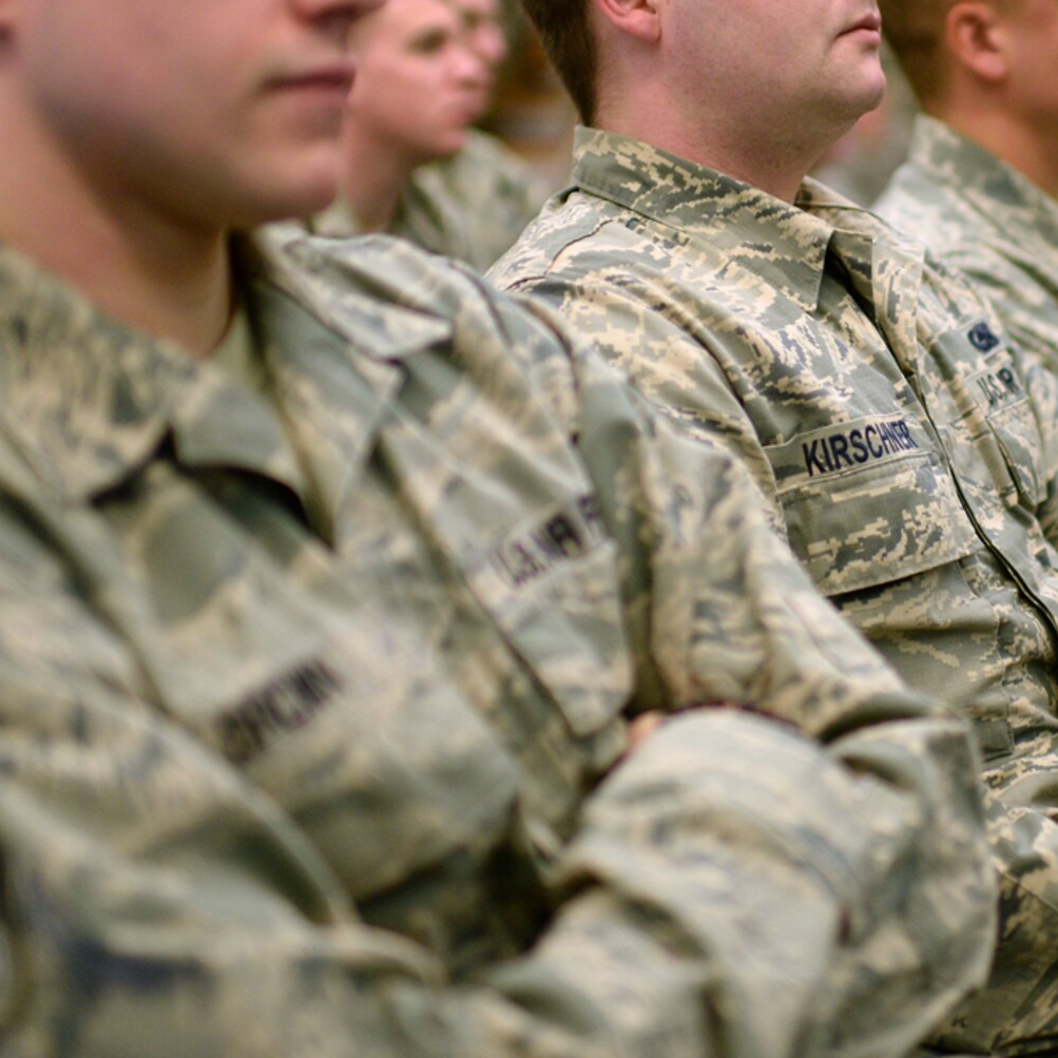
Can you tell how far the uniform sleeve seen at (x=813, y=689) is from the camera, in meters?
1.082 meters.

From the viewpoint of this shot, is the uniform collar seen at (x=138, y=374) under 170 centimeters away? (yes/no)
Yes.

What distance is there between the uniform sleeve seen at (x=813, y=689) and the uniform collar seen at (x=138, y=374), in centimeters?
31.8 centimeters.

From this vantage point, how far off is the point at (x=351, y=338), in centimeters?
105.8 centimeters.

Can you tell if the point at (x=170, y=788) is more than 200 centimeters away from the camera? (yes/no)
No.

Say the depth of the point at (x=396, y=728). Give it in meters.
0.978 meters.

